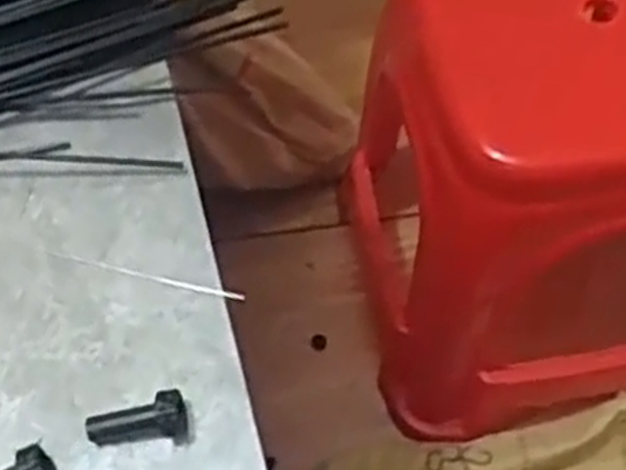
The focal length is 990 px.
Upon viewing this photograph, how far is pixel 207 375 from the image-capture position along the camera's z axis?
39.5 cm

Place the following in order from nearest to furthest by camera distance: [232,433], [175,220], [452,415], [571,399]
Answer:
1. [232,433]
2. [175,220]
3. [571,399]
4. [452,415]

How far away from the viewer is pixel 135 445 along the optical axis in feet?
1.247

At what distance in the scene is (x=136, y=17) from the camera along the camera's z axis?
18.54 inches

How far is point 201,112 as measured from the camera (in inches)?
46.18

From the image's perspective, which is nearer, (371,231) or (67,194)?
(67,194)

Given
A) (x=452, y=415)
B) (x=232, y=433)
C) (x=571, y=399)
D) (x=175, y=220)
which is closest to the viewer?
(x=232, y=433)

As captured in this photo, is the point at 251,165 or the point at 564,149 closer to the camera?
the point at 564,149

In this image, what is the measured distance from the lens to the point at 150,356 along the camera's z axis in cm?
40.0

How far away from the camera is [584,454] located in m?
1.201

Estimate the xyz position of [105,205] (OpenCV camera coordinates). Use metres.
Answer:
(-0.093, -0.013, 0.443)

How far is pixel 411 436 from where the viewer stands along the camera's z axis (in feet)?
3.964

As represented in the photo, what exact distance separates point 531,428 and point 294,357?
0.325 m

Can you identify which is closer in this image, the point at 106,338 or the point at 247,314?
the point at 106,338

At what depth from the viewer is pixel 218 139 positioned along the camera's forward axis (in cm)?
123.8

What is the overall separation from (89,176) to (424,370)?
2.697 ft

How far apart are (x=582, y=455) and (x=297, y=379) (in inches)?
14.53

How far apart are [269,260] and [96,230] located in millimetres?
988

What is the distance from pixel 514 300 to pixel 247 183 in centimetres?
44.2

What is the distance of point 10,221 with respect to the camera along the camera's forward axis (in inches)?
17.19

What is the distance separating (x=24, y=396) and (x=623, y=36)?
0.837m

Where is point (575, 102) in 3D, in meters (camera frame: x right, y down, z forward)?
(0.285, -0.143, 1.102)

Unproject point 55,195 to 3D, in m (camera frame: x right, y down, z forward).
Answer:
(-0.117, -0.018, 0.446)
